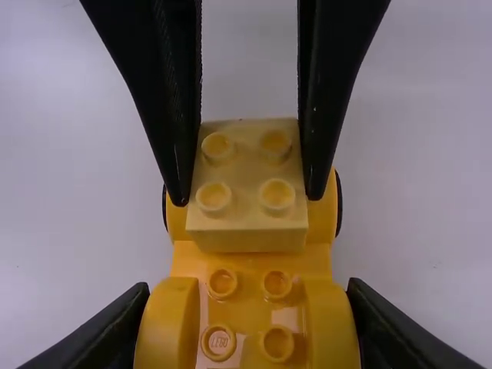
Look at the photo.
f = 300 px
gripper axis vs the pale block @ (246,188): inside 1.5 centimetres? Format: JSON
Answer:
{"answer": false}
